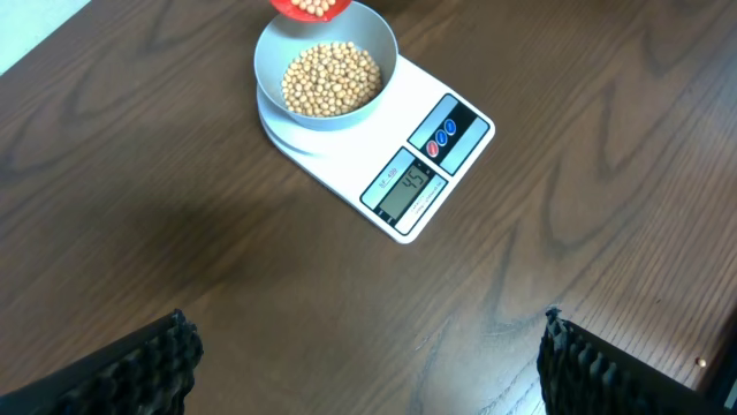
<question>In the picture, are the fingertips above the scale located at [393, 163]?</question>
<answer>No.</answer>
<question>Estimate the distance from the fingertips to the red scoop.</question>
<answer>0.265m.</answer>
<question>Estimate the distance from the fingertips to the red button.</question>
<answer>0.280m.</answer>
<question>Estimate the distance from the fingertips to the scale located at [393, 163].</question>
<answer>0.263m.</answer>
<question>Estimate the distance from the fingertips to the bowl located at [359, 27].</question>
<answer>0.313m.</answer>
